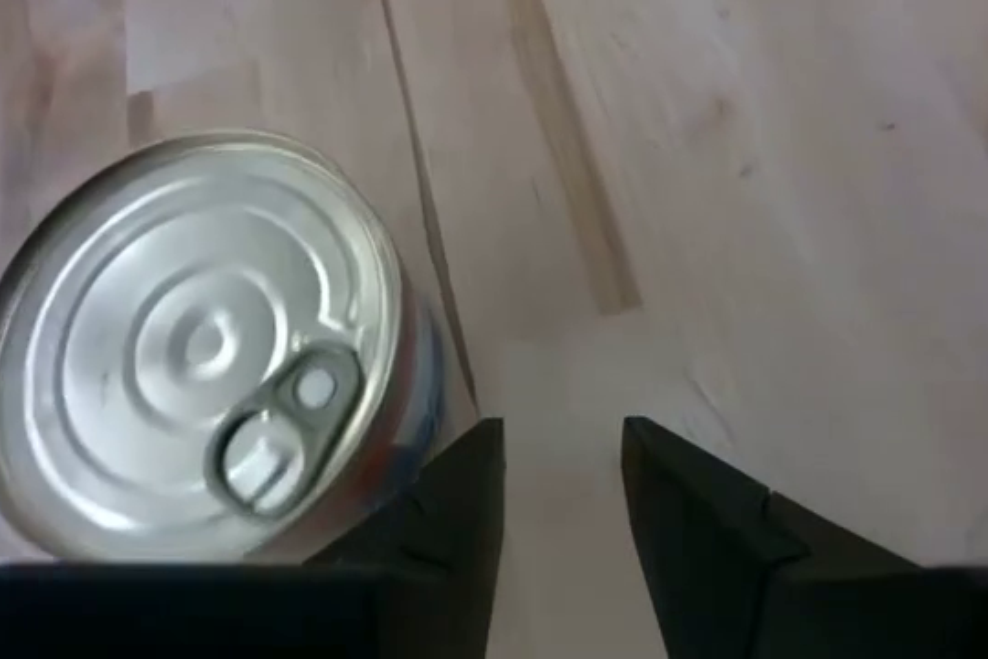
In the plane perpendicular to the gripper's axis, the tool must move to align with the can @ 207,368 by 64 millimeters to the left and 14 millimeters up.
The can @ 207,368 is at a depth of 105 millimeters.
